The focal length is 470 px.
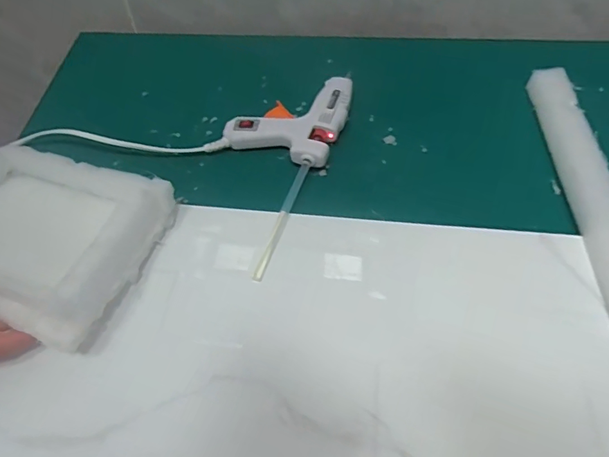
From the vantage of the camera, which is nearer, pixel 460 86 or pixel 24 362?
pixel 24 362

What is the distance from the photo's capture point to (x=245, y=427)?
1.100ft

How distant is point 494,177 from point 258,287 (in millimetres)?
253

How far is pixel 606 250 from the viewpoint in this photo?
396 mm

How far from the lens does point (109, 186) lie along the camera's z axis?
41.5 centimetres

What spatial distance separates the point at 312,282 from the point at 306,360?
65 millimetres

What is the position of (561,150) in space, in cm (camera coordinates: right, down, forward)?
(23.7, -7.2, 46.0)

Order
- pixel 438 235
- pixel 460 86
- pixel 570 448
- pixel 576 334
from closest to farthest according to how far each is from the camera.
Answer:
1. pixel 570 448
2. pixel 576 334
3. pixel 438 235
4. pixel 460 86

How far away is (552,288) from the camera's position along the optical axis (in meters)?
0.390

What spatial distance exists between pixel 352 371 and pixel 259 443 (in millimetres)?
83

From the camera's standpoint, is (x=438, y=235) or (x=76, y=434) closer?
(x=76, y=434)

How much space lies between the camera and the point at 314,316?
378mm

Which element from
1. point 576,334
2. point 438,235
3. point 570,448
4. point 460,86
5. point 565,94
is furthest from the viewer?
point 460,86

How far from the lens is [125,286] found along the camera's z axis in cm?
38.2

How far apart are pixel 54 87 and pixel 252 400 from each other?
43.4cm

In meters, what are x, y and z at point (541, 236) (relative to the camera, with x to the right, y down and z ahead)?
(0.196, 0.007, 0.413)

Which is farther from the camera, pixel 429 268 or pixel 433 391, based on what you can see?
pixel 429 268

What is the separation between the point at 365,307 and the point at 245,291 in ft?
0.323

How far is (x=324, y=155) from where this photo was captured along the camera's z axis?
458 millimetres

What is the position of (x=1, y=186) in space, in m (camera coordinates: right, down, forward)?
(-0.289, -0.040, 0.429)

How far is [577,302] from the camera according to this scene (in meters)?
0.383

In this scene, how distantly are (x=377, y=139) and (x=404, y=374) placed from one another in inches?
9.56

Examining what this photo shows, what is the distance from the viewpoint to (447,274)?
1.307 feet
